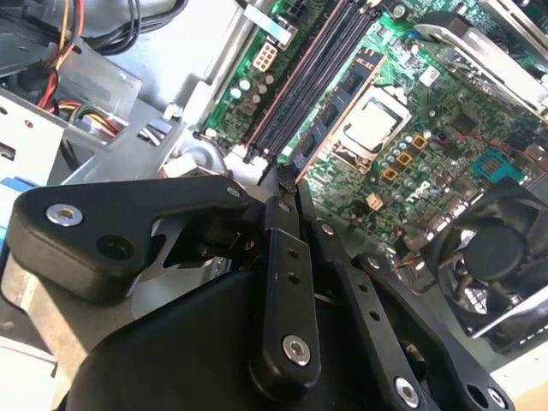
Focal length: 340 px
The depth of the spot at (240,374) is 6.1 centimetres.
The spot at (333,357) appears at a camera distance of 7.5 centimetres.
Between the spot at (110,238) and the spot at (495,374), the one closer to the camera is the spot at (110,238).
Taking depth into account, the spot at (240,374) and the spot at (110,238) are 3.8 centimetres apart.
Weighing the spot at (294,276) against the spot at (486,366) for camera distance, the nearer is the spot at (294,276).
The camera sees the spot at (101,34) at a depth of 25.8 centimetres.
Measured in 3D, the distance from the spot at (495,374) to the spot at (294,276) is 21.4 centimetres.
